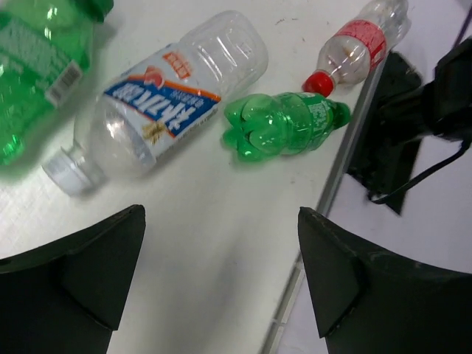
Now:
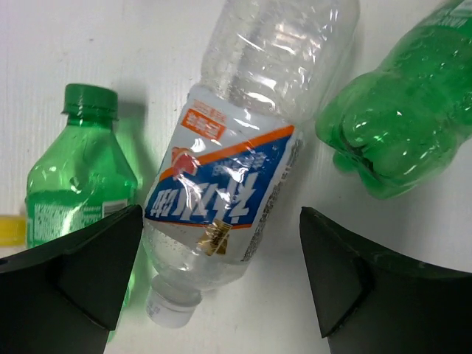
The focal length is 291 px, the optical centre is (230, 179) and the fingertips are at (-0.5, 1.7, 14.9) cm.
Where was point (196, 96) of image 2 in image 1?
[179, 48]
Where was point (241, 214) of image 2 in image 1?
[175, 126]
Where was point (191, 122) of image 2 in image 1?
[171, 59]
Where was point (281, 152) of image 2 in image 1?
[209, 107]
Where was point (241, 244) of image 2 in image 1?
[163, 146]
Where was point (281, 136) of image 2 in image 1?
[214, 99]
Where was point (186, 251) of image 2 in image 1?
[131, 127]
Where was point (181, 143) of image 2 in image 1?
[158, 66]
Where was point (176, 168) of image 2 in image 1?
[149, 77]
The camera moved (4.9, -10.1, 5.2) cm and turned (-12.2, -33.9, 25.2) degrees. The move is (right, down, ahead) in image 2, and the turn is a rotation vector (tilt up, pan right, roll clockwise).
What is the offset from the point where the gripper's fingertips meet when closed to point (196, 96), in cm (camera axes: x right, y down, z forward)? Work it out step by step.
In image 1: (179, 48)
Lens distortion: small
With the camera's turn undone = (179, 48) rotated by (12.2, 33.9, -25.2) degrees = (281, -37)
Parallax in y = -37 − 96 = -133 px
Pixels from centre = -37 − 179 = -216 px
Depth = (focal length × move down − pixels from centre × move ahead) ÷ parallax = (291 × (-10.1) − (-216) × 5.2) ÷ (-133) = (-2939.1 − (-1123.2)) ÷ (-133) = -1815.9 ÷ (-133) = 13.7 cm
Right of the camera = (x − centre x) × depth ÷ focal length = (196 − 230) × 13.7 ÷ 291 = -1.6 cm
Down from the camera = (y − centre y) × depth ÷ focal length = (96 − 179) × 13.7 ÷ 291 = -3.9 cm
Offset = (right, down, depth) − fingertips = (-1.6, -3.9, 13.7) − (-0.5, 1.7, 14.9) = (-1.1, -5.6, -1.2) cm
Between the fingers? no
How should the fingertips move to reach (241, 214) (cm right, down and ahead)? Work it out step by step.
In image 1: (175, 126)
Lens distortion: small
With the camera's turn undone = (175, 126) rotated by (12.2, 33.9, -25.2) degrees = (316, 46)
Parallax in y = 46 − 214 = -168 px
Pixels from centre = 46 − 179 = -133 px
Depth = (focal length × move down − pixels from centre × move ahead) ÷ parallax = (291 × (-10.1) − (-133) × 5.2) ÷ (-168) = (-2939.1 − (-691.6)) ÷ (-168) = -2247.5 ÷ (-168) = 13.4 cm
Right of the camera = (x − centre x) × depth ÷ focal length = (241 − 230) × 13.4 ÷ 291 = 0.5 cm
Down from the camera = (y − centre y) × depth ÷ focal length = (214 − 179) × 13.4 ÷ 291 = 1.6 cm
Offset = (right, down, depth) − fingertips = (0.5, 1.6, 13.4) − (-0.5, 1.7, 14.9) = (1.0, -0.1, -1.5) cm
Between the fingers? maybe
